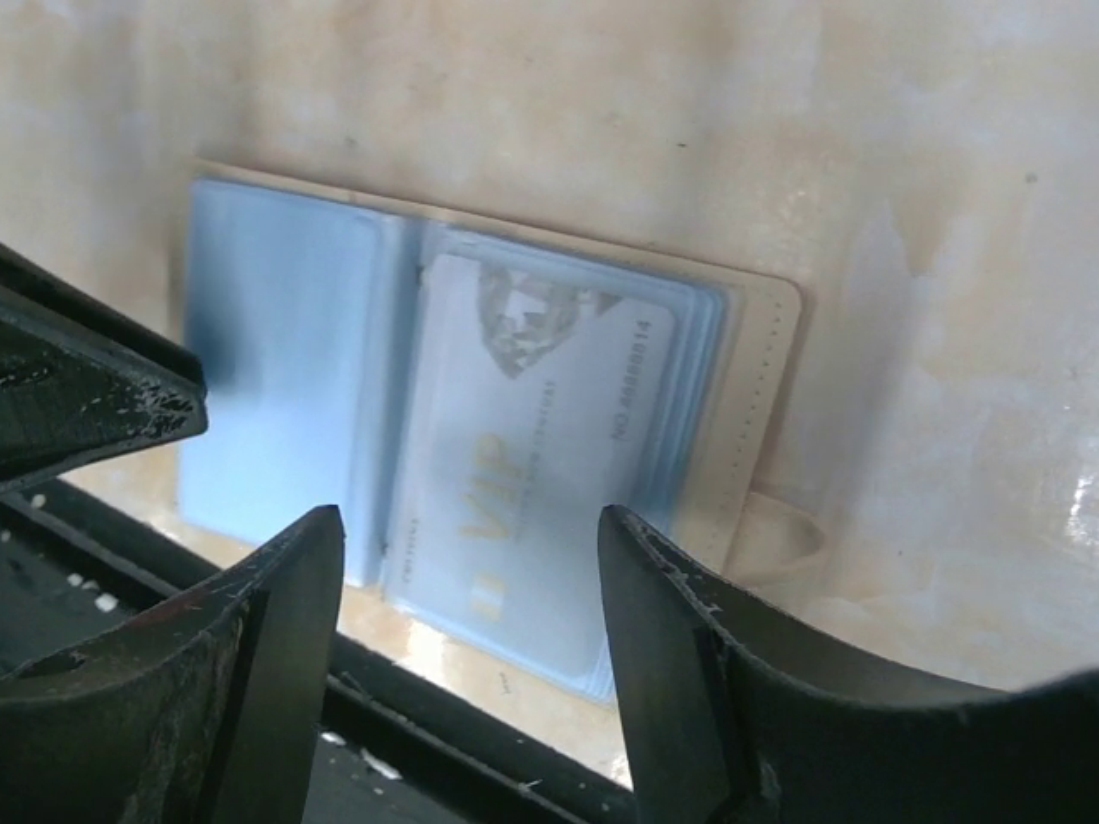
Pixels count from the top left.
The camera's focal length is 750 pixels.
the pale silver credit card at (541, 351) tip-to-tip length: 0.089 m.
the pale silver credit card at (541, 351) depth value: 0.162 m.
